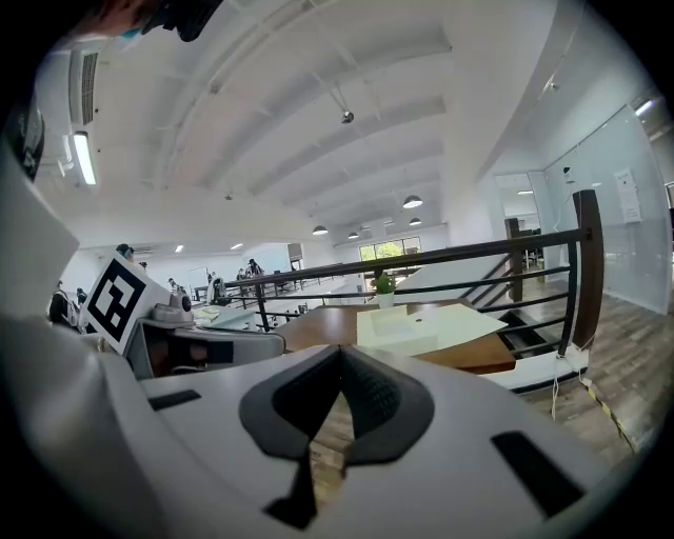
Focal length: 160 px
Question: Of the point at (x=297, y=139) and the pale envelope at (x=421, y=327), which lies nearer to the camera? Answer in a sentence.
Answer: Between the point at (x=297, y=139) and the pale envelope at (x=421, y=327), the lens is nearest to the pale envelope at (x=421, y=327).

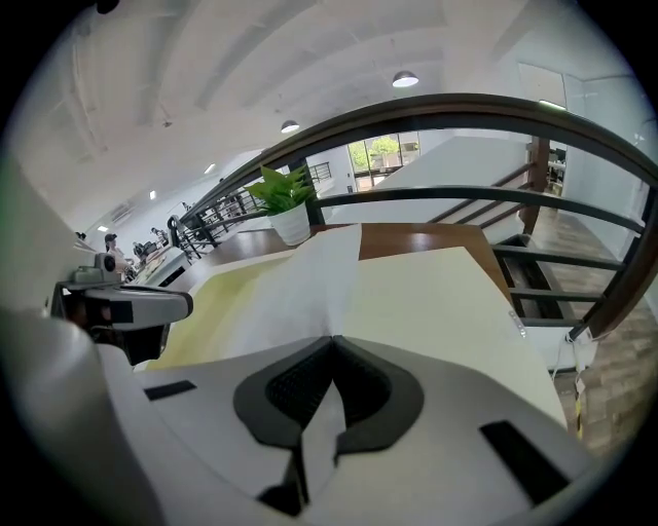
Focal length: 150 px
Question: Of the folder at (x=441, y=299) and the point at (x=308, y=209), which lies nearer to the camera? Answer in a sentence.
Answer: Between the folder at (x=441, y=299) and the point at (x=308, y=209), the lens is nearest to the folder at (x=441, y=299).

